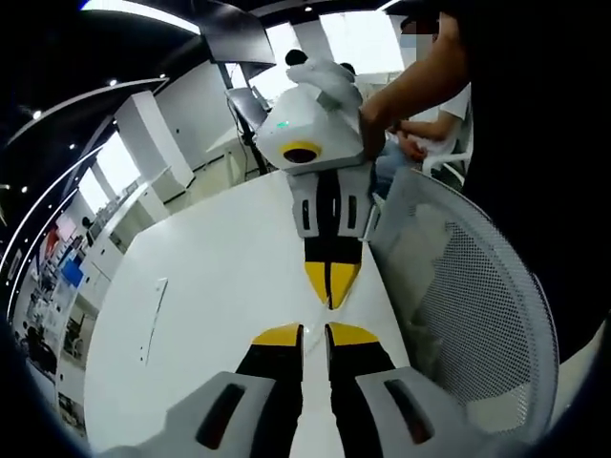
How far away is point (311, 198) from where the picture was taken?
17.7cm

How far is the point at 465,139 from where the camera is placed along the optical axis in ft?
2.276

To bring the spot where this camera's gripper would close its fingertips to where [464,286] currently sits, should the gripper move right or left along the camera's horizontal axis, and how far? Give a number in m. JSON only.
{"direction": "right", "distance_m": 0.193}

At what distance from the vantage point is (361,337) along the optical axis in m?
0.085

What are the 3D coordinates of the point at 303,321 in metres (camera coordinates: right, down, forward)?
(-0.011, 0.155, 0.315)

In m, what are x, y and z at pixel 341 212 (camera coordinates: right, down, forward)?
(0.026, -0.014, 0.164)

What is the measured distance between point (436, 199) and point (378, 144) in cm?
12.8

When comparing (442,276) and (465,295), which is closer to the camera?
(465,295)

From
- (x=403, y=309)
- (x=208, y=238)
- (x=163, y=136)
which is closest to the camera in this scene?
(x=403, y=309)

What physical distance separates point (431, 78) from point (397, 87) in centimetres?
5.3

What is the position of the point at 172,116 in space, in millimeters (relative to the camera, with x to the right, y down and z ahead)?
(-3378, -2758, 3517)

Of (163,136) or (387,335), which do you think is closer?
(387,335)

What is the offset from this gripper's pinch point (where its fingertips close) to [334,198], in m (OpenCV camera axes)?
(0.025, -0.078, 0.058)

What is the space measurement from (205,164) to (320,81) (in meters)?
5.358

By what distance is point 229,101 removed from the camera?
67.2cm

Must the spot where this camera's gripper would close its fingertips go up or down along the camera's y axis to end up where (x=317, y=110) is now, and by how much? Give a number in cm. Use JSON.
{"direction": "up", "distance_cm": 12.2}

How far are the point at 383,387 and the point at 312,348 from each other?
26.6 centimetres

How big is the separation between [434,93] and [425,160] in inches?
27.40

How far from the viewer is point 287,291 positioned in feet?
1.209

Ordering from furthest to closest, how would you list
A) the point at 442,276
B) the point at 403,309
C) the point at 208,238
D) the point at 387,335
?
the point at 208,238 > the point at 403,309 > the point at 387,335 > the point at 442,276

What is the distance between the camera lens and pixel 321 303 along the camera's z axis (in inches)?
13.01

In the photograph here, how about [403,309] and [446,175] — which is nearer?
[403,309]

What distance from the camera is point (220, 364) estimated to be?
0.924 feet

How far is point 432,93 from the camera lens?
0.574 feet

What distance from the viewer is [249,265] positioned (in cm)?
44.8

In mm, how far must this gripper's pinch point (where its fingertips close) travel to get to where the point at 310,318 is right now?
215

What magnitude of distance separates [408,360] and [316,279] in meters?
0.197
